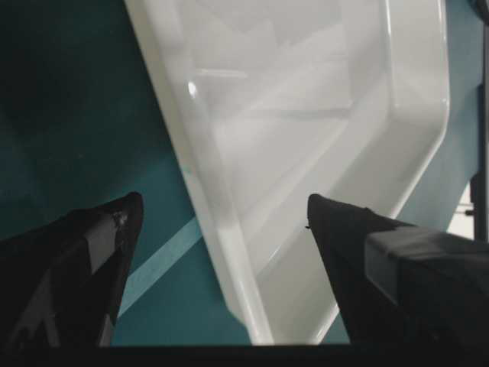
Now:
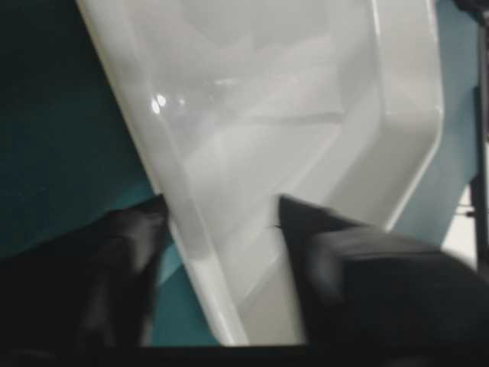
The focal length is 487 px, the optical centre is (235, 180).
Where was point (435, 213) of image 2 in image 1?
[436, 208]
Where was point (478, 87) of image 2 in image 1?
[483, 85]
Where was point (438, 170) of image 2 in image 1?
[440, 166]
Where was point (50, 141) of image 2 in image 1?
[88, 112]
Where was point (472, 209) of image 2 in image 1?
[472, 207]
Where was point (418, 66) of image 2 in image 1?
[426, 62]
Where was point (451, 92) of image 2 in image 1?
[456, 90]
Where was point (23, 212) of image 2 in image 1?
[62, 177]
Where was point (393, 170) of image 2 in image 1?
[399, 161]
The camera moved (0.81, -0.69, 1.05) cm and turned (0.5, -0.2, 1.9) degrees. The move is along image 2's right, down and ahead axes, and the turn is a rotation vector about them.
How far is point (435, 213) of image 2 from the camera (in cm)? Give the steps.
Same point in image 1: (436, 208)
Lens distortion: small
With the camera's turn undone = (436, 208) rotated by (-0.5, 0.2, -1.9) degrees = (439, 206)
Parallax in y = 206 - 213 = -7 px, too small to triangulate
Estimated depth ~ 48.7 cm
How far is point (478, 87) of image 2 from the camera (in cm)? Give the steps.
Same point in image 1: (483, 85)
Lens distortion: small
With the camera's turn undone = (483, 85) rotated by (-0.5, 0.2, -1.9) degrees = (481, 81)
Parallax in y = 81 - 87 = -6 px, too small to triangulate
Estimated depth ~ 57.7 cm
